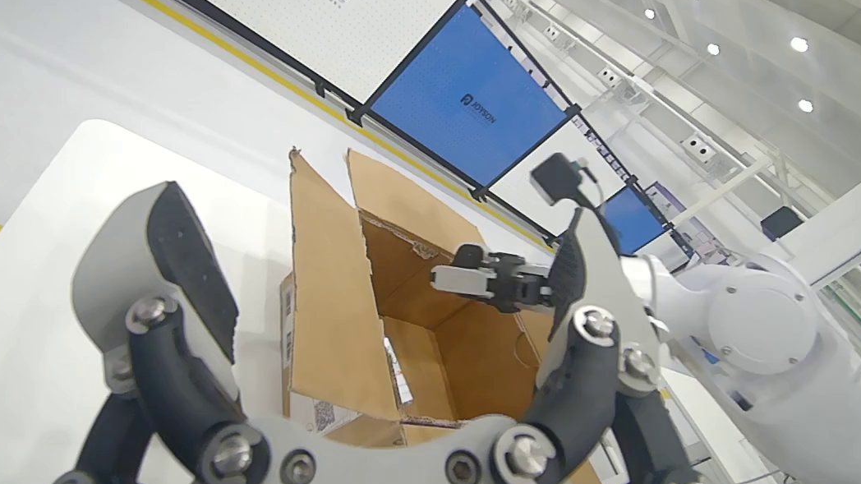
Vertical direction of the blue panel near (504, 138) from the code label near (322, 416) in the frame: up
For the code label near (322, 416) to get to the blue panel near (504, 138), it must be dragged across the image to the right.
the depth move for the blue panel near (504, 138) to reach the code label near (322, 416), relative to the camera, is closer
